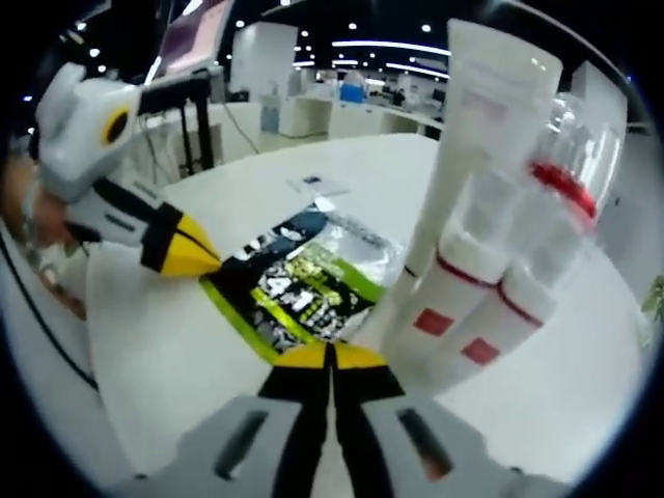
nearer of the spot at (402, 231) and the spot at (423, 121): the spot at (402, 231)
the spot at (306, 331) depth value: 137 millimeters
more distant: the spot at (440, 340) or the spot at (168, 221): the spot at (168, 221)
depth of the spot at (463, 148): 78 millimeters
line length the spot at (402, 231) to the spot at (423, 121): 2482 millimeters
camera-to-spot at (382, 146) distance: 533 millimeters
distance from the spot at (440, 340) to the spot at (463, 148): 90 millimeters
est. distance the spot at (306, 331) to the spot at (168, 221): 132 millimeters
